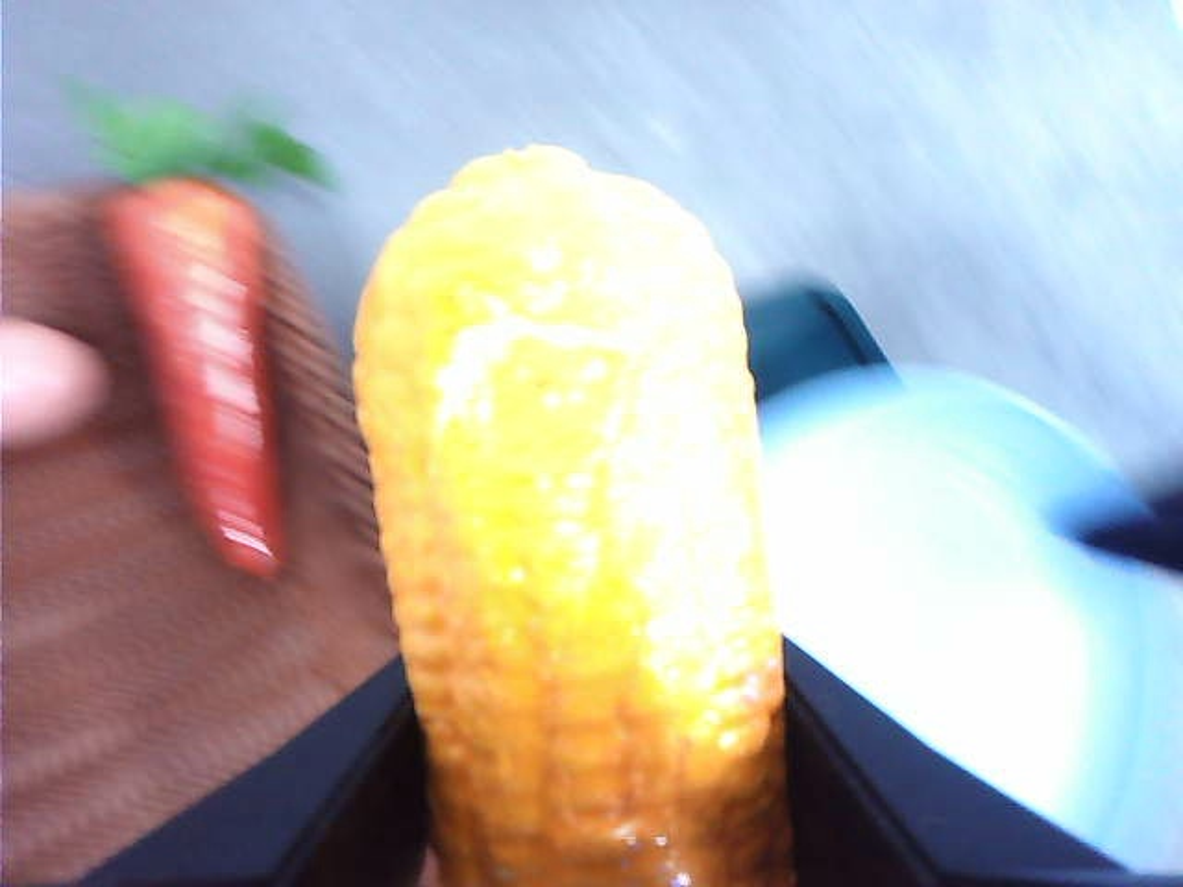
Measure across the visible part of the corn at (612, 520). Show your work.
Actual span ~ 4.1 cm
Edges: (381, 546), (759, 505)
Apparent span = sqrt((759 - 381)**2 + (546 - 505)**2) = 380 px
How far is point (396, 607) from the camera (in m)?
0.092
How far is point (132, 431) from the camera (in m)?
0.331
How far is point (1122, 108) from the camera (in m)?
0.676
